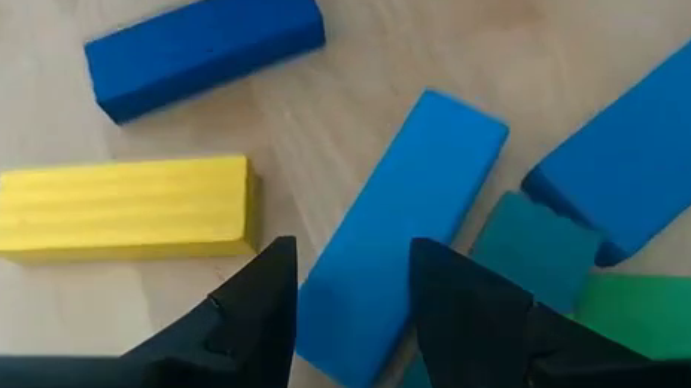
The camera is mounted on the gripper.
1. The yellow bar near (122, 207) is the goal: which vertical direction on screen gets the light blue bar near (344, 341) there?
up
2. Which way does the dark blue bar near (204, 43) need to move, left or right, to be horizontally centred in the photo?
right
3. Horizontally in the image, is the yellow bar near (122, 207) on the left or the right of the light blue bar near (344, 341)?
left
4. Is the dark blue bar near (204, 43) narrow enough to fit between fingers that open to 0.06 m? Yes or no?
Yes.
5. Toward the light blue bar near (344, 341), does the dark blue bar near (204, 43) need to move up or down in the image?
down
